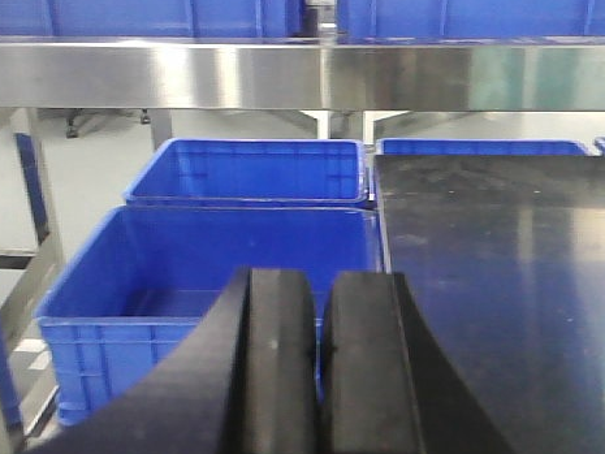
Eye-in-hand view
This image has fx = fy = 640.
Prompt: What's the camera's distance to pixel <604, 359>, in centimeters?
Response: 34.1 centimeters

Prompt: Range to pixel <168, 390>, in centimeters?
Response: 8.2 centimeters

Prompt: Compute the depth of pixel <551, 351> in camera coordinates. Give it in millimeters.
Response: 347 millimeters

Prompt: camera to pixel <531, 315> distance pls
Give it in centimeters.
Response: 37.5 centimeters

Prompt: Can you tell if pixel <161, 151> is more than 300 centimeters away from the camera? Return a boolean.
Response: false

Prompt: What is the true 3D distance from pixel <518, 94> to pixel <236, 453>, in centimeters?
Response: 53.6 centimeters

